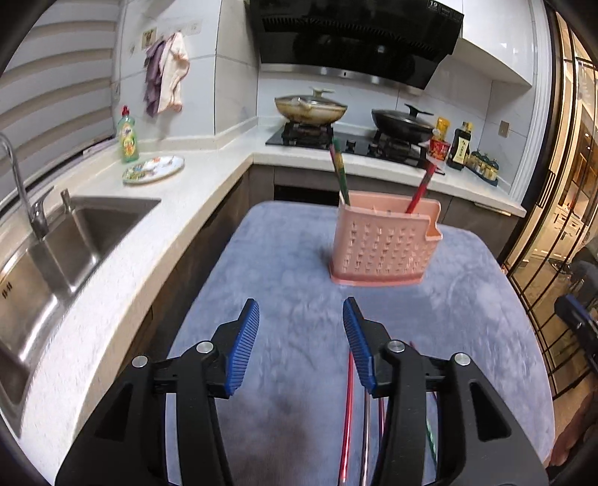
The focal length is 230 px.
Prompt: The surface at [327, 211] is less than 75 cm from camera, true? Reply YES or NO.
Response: YES

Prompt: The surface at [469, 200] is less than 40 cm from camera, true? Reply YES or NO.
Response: NO

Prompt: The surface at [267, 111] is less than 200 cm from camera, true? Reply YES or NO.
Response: YES

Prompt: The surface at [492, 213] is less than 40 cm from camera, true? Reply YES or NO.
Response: NO

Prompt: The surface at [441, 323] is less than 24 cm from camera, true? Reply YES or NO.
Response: NO

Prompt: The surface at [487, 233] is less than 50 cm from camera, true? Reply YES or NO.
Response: NO

